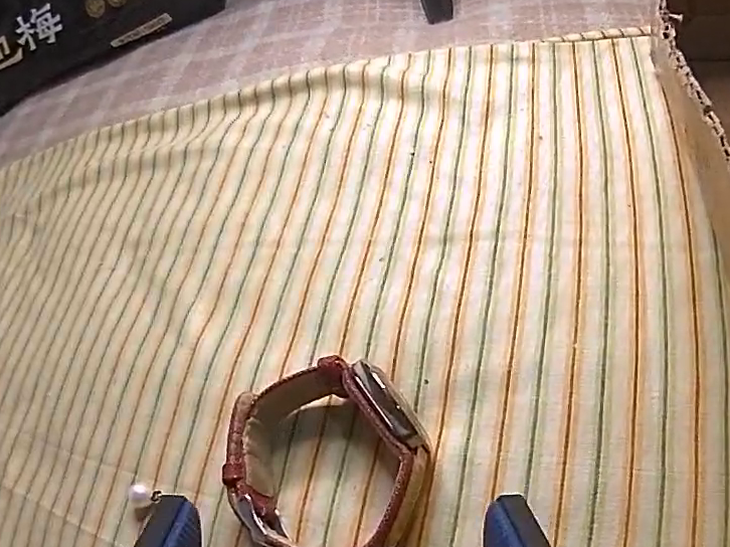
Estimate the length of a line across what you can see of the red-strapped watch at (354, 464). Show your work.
Actual size: about 5.8 cm
Edges: (227, 441), (429, 478)
Size in pixels = sqrt((429 - 227)^2 + (478 - 441)^2) = 205 px
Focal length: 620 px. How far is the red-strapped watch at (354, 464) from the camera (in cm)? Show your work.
Depth = focal length * actual size / size in pixels = 620 * 5.8 / 205 = 17.5 cm
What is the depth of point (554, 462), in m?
0.160
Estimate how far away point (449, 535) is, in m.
0.161
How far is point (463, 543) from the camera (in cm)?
15.9
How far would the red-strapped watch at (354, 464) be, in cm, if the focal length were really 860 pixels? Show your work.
Depth = focal length * actual size / size in pixels = 860 * 5.8 / 205 = 24.3 cm
